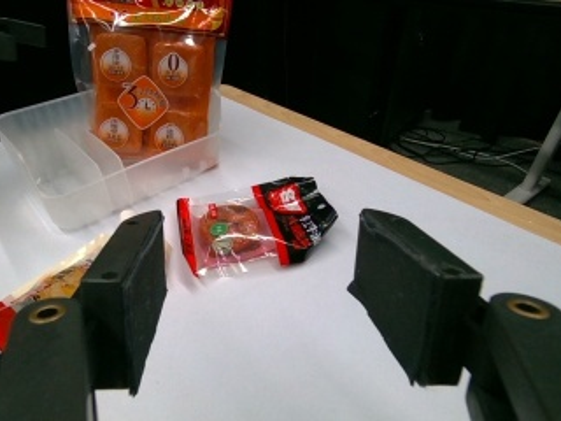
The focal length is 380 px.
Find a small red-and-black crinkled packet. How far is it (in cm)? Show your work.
Location: (269, 220)
Edges: (183, 242), (336, 211)
Span in the image = sqrt((336 - 183)^2 + (242 - 211)^2) = 156 px
Real span ≈ 14.9 cm
Depth = focal length * real span / span in the image = 380 * 14.9 / 156 = 36.3 cm
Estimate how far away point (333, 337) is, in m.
0.29
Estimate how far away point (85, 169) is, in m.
0.44
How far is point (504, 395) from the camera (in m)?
0.06
